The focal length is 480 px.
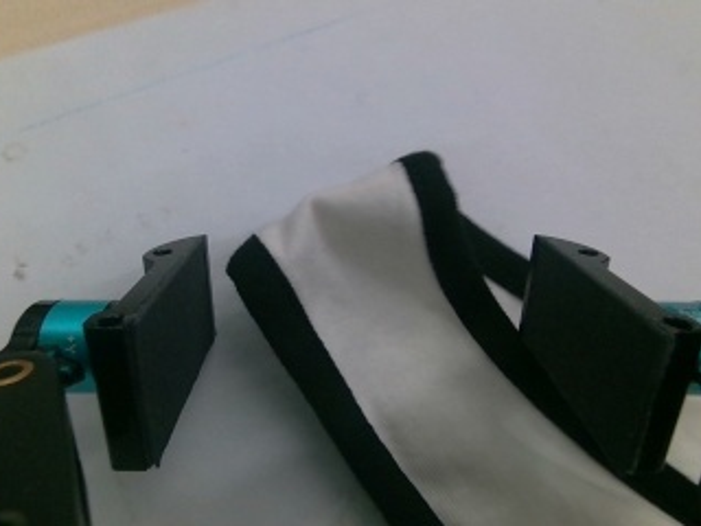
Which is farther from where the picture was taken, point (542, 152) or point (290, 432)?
point (542, 152)

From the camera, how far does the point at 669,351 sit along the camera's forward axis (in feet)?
0.205

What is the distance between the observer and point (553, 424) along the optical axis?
0.100 meters

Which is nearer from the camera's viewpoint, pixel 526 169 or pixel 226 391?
pixel 226 391

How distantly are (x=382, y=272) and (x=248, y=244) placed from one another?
0.102ft

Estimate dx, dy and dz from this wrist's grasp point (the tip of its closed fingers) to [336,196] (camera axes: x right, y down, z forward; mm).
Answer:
(-7, -24, 1)

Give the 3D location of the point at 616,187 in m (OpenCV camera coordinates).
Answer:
(0.071, -0.020, 0.130)

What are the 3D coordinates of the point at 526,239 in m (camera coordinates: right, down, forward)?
(0.044, -0.006, 0.120)

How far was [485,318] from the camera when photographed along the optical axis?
10.8 cm

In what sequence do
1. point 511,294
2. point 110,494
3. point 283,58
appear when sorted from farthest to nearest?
point 283,58 → point 511,294 → point 110,494

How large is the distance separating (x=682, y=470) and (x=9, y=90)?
176mm

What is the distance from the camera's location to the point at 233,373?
9.8 cm

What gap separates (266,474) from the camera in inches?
3.57

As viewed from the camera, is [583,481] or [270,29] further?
[270,29]

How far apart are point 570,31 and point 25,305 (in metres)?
0.173

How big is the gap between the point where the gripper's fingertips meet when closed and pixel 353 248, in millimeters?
12

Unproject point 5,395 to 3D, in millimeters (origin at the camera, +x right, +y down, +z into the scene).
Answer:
(-39, 15, 51)

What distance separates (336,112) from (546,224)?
62 mm

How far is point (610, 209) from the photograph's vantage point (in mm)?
127

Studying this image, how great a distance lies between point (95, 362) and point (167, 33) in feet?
0.365

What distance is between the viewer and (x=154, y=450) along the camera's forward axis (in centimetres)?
6.4

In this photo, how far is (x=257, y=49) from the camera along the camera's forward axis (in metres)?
0.137

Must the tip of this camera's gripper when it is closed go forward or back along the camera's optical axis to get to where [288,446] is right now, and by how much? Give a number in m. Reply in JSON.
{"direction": "back", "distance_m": 0.020}

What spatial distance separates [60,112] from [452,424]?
0.402 ft

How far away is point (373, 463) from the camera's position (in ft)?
0.305

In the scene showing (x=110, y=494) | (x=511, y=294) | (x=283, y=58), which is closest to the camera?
(x=110, y=494)

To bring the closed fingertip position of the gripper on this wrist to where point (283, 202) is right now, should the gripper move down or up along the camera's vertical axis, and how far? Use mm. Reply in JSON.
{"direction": "up", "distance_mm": 22}
